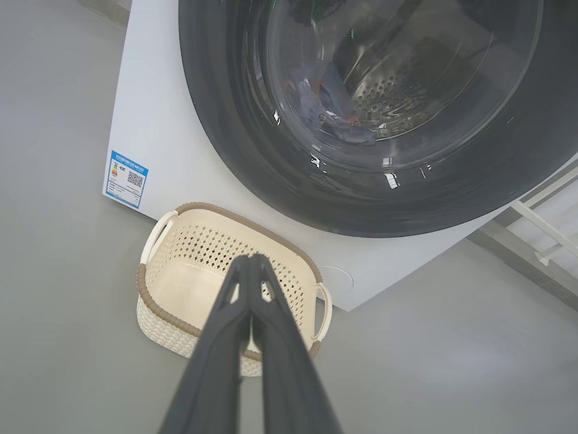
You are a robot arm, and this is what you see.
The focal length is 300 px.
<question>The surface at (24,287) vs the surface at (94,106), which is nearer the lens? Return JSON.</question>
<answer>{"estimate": "surface at (24,287)"}</answer>
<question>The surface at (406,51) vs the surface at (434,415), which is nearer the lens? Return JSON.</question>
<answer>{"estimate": "surface at (406,51)"}</answer>
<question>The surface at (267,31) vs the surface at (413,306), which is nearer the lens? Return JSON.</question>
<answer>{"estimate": "surface at (267,31)"}</answer>
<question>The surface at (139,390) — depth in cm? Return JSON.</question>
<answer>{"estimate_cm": 39.4}</answer>
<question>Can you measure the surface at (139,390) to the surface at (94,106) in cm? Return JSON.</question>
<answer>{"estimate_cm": 68.3}</answer>
